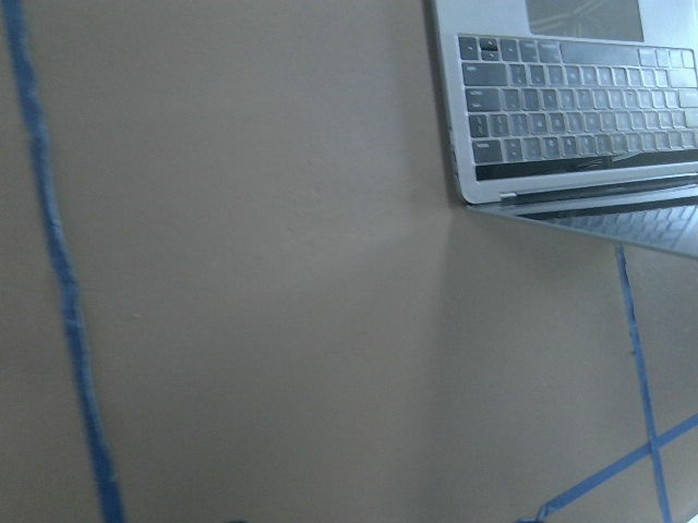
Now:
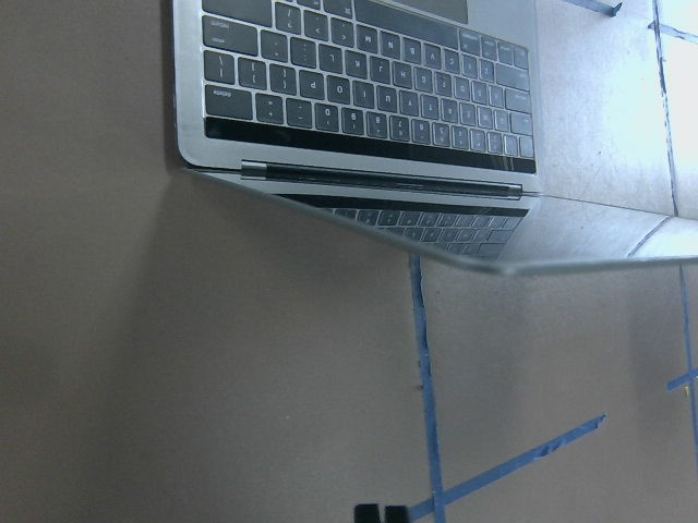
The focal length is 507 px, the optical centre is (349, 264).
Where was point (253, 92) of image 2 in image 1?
[501, 139]
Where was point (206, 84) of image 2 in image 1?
[472, 141]
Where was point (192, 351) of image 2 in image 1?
[481, 339]
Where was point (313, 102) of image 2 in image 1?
[540, 138]
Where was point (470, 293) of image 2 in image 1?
[664, 272]
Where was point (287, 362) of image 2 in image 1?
[540, 341]
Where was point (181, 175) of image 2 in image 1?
[460, 213]
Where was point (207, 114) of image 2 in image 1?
[476, 164]
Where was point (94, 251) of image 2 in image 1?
[418, 275]
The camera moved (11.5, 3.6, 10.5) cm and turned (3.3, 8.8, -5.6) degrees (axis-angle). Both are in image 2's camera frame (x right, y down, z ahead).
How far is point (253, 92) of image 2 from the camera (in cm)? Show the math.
Match in image 1: (501, 139)
Lens distortion: small
With the camera's turn undone = (501, 139) rotated by (-3.3, -8.8, 5.6) degrees = (428, 184)
Shift in x = 428 - 253 = 175 px
Pixels from centre = 428 - 349 = 79 px
Depth = (focal length × move right - pixels from centre × move ahead) / shift = (507 × 11.5 - 79 × 10.5) / 175 = (5830.5 - 829.5) / 175 = 5001 / 175 = 28.6 cm
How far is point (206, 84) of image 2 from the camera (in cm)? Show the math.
Match in image 1: (472, 141)
Lens distortion: small
With the camera's turn undone = (472, 141) rotated by (-3.3, -8.8, 5.6) degrees = (401, 183)
Shift in x = 401 - 206 = 195 px
Pixels from centre = 401 - 349 = 52 px
Depth = (focal length × move right - pixels from centre × move ahead) / shift = (507 × 11.5 - 52 × 10.5) / 195 = (5830.5 - 546) / 195 = 5284.5 / 195 = 27.1 cm
